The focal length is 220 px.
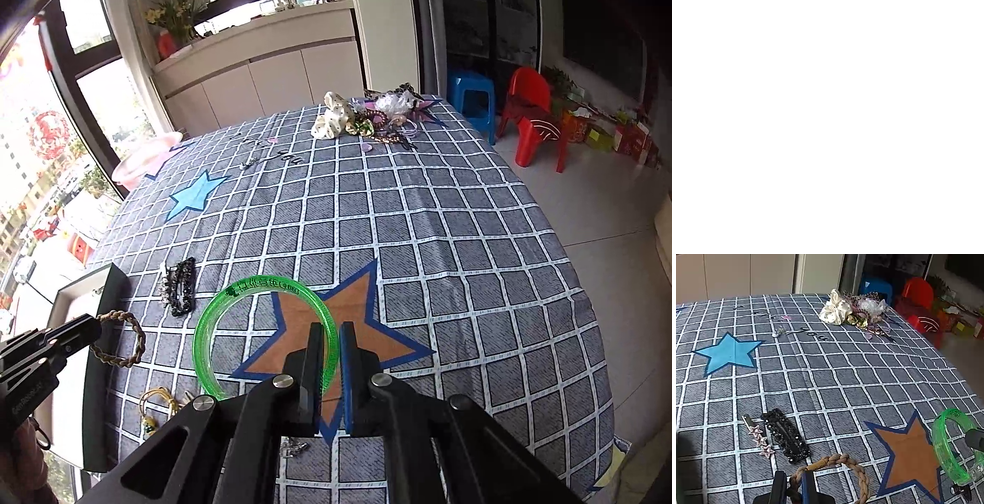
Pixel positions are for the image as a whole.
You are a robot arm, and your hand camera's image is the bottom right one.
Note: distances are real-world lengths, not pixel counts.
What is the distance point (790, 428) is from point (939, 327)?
171.9cm

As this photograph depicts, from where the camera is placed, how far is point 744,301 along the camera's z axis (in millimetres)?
527

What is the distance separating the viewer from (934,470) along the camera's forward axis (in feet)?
0.829

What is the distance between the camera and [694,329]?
39.1 centimetres

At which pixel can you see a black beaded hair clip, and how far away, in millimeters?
(787, 436), 240 millimeters

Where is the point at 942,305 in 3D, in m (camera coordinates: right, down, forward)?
(1.326, -0.910, 2.215)

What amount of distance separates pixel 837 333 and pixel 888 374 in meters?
0.147

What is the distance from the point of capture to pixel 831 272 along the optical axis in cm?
131.4

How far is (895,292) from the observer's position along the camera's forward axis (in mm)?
1690

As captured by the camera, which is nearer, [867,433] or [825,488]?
[825,488]

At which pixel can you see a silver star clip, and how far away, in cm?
(759, 437), 22.8 cm

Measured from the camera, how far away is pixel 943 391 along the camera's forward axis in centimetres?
40.2

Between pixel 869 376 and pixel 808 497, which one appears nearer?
pixel 808 497

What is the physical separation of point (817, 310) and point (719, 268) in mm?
993

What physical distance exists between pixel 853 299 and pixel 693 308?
1.423 feet

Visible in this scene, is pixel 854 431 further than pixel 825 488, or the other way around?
pixel 854 431

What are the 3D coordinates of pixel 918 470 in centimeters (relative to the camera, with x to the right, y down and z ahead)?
(11.9, 11.1, 24.8)

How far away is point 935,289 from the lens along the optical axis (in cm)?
226.3

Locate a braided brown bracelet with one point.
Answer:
(854, 473)

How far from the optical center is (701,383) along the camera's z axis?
0.279 meters
